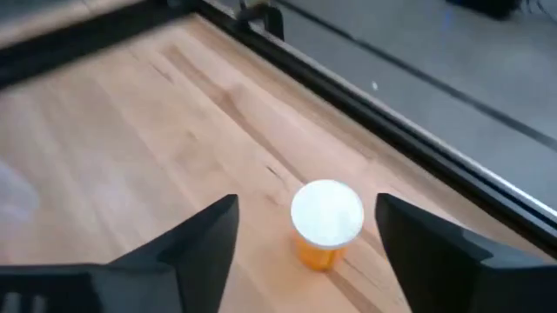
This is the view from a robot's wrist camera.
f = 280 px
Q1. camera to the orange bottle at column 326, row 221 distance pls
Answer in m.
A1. 0.171

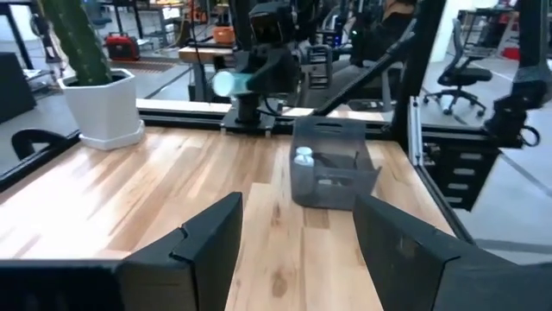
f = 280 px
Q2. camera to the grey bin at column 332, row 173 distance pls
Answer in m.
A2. 0.414

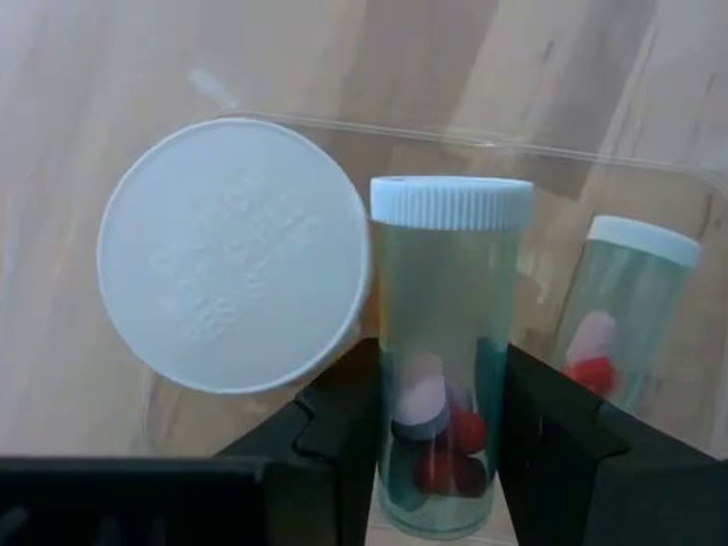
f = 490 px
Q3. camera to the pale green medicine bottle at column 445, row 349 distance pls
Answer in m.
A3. 0.078

